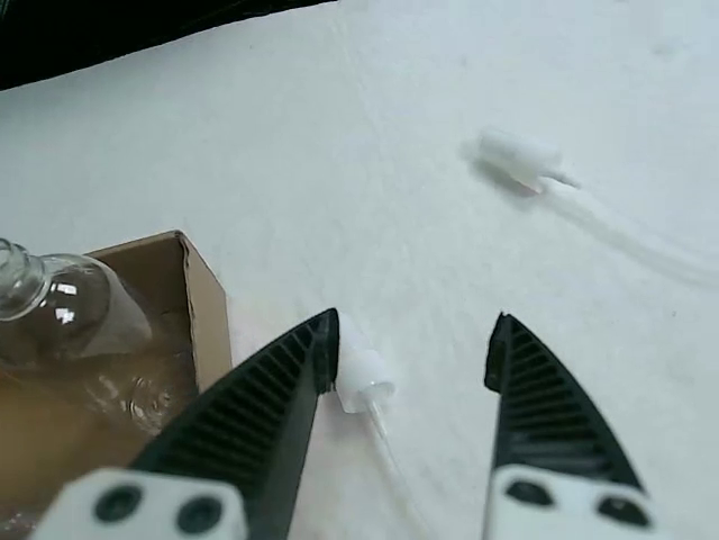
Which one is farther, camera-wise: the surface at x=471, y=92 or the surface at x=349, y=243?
The more distant is the surface at x=471, y=92.
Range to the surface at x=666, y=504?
The depth is 189mm.
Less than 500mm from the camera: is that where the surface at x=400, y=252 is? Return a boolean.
true
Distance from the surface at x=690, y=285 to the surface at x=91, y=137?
My estimate is 386mm.
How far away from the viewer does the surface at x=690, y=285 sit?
239mm or so.
